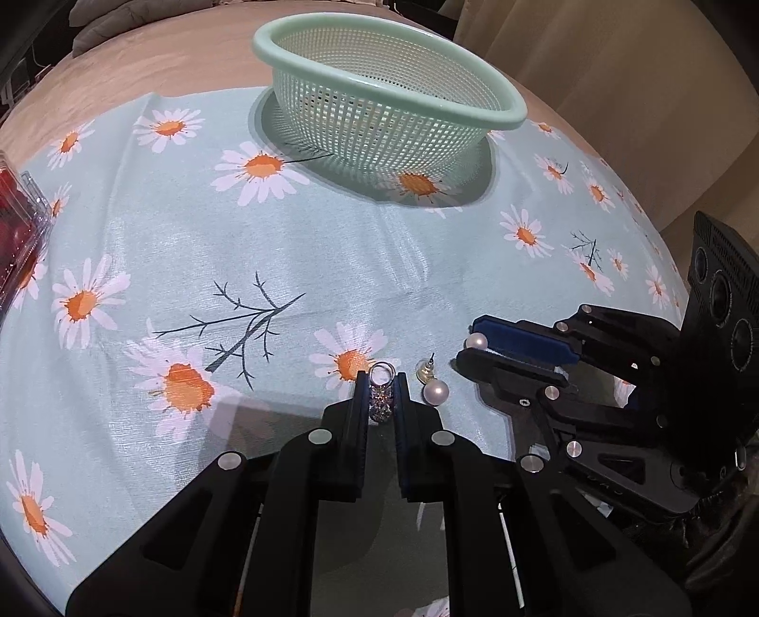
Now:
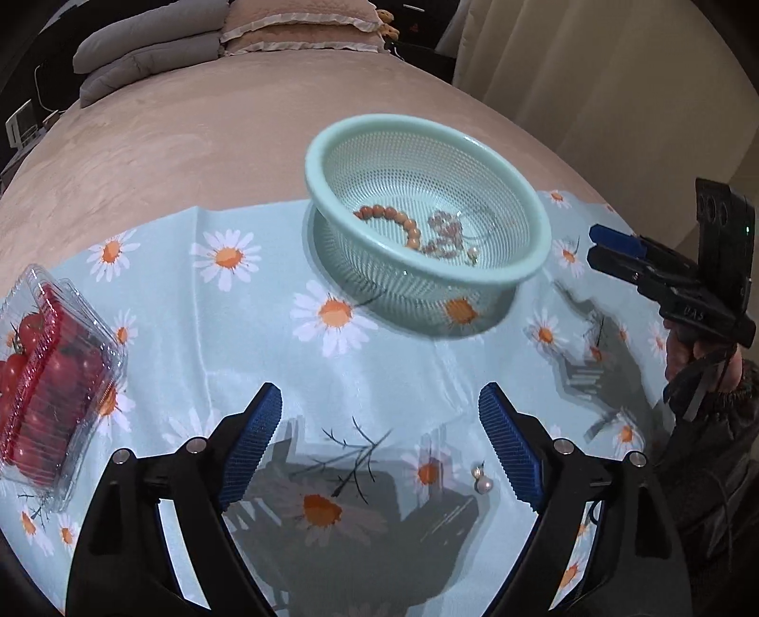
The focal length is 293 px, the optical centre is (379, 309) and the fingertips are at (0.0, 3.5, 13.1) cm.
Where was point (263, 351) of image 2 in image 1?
[175, 202]
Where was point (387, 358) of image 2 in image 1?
[314, 212]
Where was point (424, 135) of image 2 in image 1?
[383, 32]
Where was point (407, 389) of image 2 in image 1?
[334, 248]
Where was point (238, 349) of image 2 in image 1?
[150, 199]
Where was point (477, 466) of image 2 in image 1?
[425, 366]
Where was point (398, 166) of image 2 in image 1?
[359, 60]
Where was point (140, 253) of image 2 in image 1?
[92, 137]
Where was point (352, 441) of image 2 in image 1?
[249, 301]
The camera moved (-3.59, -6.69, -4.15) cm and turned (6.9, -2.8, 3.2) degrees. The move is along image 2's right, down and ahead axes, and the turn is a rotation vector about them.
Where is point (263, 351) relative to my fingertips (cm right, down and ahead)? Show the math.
Same point in image 1: (175, 202)
Lens distortion: too large to triangulate
Depth: about 18.0 cm
Right of the camera: about -7.5 cm
Down from the camera: about 2.8 cm
From the fingertips = (right, down, depth) - fingertips = (-7.5, 2.8, 18.0) - (0.0, 3.5, 13.1) = (-7.5, -0.7, 4.9) cm
Between the fingers? no
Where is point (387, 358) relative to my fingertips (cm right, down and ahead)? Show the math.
Same point in image 1: (314, 212)
Lens distortion: small
Without the rotation = (314, 212) rotated by (-6.9, 2.8, -3.2) degrees = (327, 254)
Disparity in y = 254 - 358 = -104 px
Pixels from centre = 254 - 309 = -55 px
Depth = (focal length * move down - pixels from centre * move ahead) / disparity = (293 * (-6.69) - (-55) * (-4.15)) / (-104) = (-1960.17 - 228.25) / (-104) = -2188.42 / (-104) = 21.0 cm
Right of the camera = (x - centre x) * depth / focal length = (387 - 379) * 21.0 / 293 = 0.6 cm
Down from the camera = (y - centre y) * depth / focal length = (358 - 309) * 21.0 / 293 = 3.5 cm
From the fingertips = (right, down, depth) - fingertips = (0.6, 3.5, 21.0) - (0.0, 3.5, 13.1) = (0.6, 0.0, 7.9) cm
Between the fingers? no
